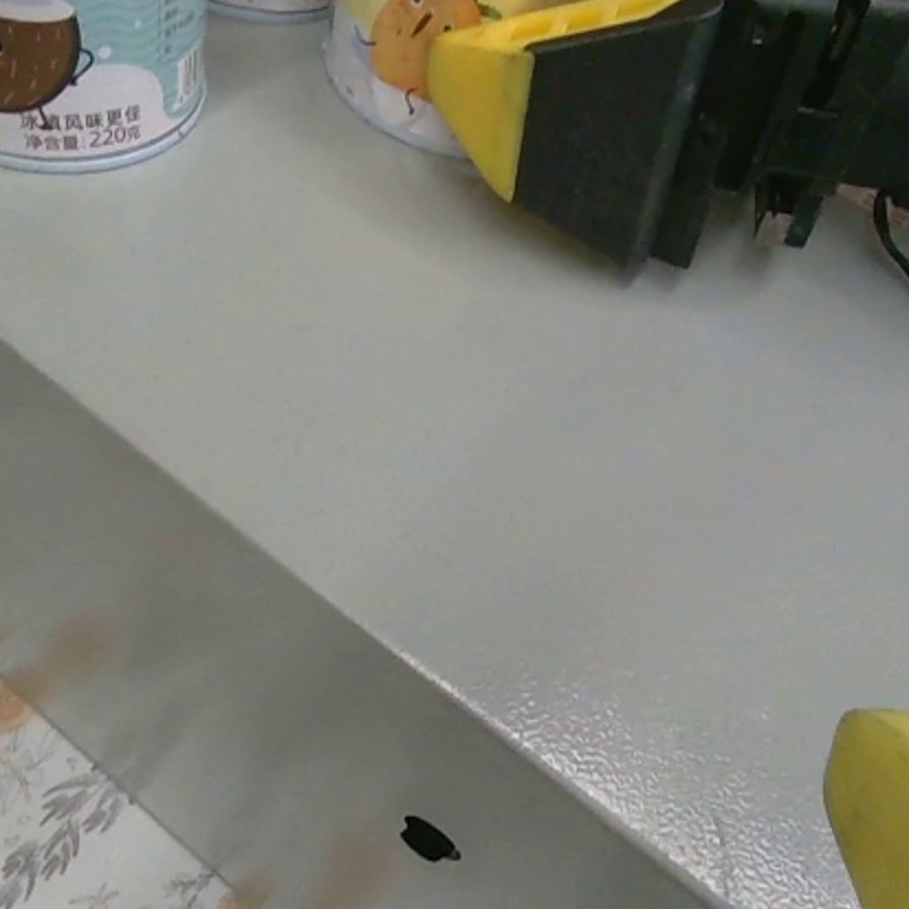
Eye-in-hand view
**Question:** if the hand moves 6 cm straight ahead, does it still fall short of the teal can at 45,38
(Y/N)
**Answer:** Y

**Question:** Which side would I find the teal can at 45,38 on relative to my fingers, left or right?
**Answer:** The answer is left.

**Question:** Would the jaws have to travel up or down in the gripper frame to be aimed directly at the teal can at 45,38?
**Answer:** It's up in the gripper's frame.

